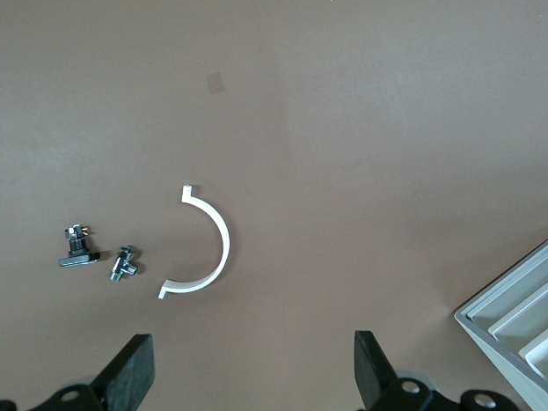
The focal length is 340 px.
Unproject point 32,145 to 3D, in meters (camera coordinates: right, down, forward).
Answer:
(-0.385, -0.095, 0.546)

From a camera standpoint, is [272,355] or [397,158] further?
[272,355]

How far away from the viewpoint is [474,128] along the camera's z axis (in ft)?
1.79

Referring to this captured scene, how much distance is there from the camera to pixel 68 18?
1.700 feet

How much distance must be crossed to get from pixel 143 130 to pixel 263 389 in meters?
0.50

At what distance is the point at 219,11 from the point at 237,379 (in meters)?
0.62

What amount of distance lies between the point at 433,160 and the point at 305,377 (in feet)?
1.45

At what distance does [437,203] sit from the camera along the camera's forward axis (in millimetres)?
565

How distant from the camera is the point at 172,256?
0.57 m

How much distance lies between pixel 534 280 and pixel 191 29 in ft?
2.22

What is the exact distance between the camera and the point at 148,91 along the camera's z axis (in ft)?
1.75

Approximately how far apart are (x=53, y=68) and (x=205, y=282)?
0.41 metres

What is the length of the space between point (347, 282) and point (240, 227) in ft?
0.68

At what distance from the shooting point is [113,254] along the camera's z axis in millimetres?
573

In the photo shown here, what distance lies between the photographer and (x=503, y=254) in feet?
1.90

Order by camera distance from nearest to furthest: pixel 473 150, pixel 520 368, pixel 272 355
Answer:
pixel 520 368 < pixel 473 150 < pixel 272 355

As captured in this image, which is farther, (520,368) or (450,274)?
(450,274)

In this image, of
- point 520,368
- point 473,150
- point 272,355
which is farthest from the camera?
point 272,355

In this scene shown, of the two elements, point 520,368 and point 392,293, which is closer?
point 520,368

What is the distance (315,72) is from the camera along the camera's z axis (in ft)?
1.75

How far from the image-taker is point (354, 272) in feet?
1.91

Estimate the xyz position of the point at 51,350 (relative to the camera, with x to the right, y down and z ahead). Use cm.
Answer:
(-39.5, 25.8, 59.9)

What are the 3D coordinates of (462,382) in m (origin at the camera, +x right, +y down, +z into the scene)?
(0.348, 0.327, 0.615)
